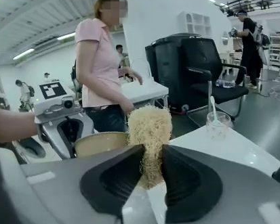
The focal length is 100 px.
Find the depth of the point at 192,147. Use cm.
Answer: 36.2 centimeters
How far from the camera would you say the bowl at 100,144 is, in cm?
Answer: 12.2 centimeters
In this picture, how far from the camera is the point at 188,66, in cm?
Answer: 98.6 centimeters
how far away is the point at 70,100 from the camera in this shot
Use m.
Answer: 0.186 meters
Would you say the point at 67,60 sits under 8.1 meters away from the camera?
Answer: yep
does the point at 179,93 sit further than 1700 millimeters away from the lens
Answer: nope
